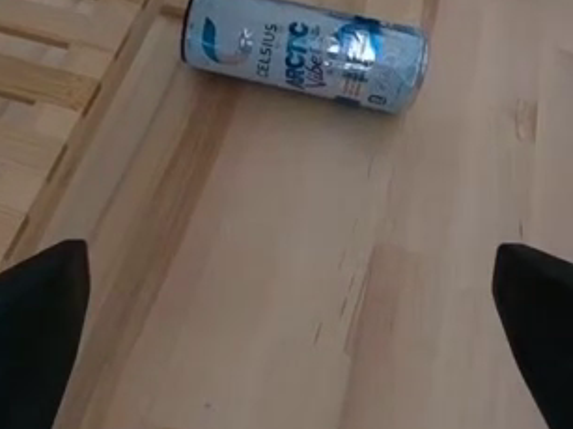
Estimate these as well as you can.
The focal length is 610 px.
Comparing pixel (x=245, y=422) and pixel (x=280, y=68), the smaller distance from the camera belongs to pixel (x=245, y=422).
The estimated depth of pixel (x=439, y=207) from the camera is 39 cm.
Pixel (x=478, y=390) sits 34 cm from the camera.
The depth of pixel (x=282, y=40) is 38 cm.
Seen from the camera, pixel (x=344, y=204) lies at a depth of 39 cm.
